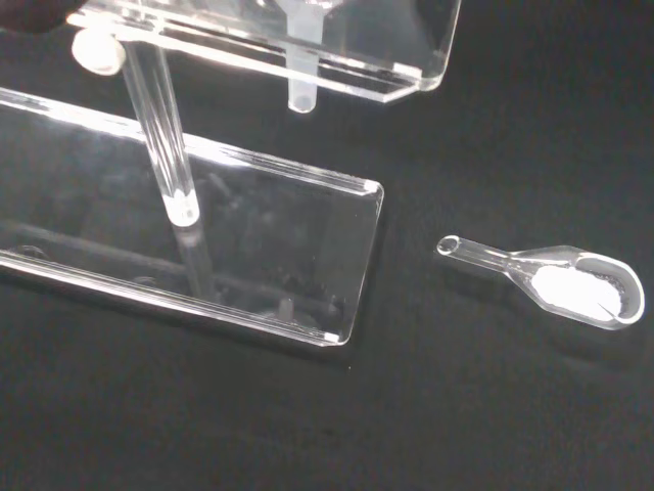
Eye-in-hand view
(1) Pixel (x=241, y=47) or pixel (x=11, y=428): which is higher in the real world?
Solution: pixel (x=241, y=47)
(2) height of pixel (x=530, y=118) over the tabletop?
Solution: 0.0 centimetres
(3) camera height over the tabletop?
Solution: 29.7 centimetres
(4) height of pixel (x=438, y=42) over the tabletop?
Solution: 18.4 centimetres
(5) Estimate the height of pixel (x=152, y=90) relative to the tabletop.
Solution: 10.7 centimetres
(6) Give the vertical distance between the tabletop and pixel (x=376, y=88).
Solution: 17.8 centimetres
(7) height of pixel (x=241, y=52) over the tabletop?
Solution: 17.7 centimetres
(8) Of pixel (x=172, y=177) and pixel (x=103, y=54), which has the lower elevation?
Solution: pixel (x=172, y=177)
